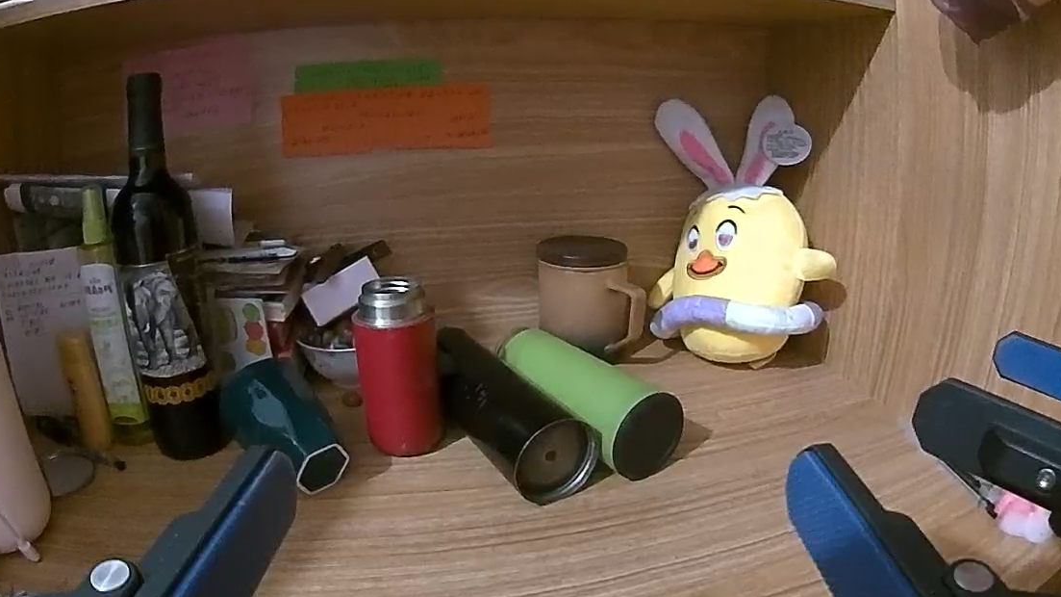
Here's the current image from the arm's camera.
To move the red metal cup at pixel <395, 322> onto the spot where the green tumbler at pixel <636, 417> is, which way and how far in camera left/right, up/down and forward/back? Right by 16.5cm; down by 6.3cm; back by 1.8cm
For moving the red metal cup to the black tumbler at pixel <544, 452>, state the direction in the image: up or down. Down
is the red metal cup less than 2cm across No
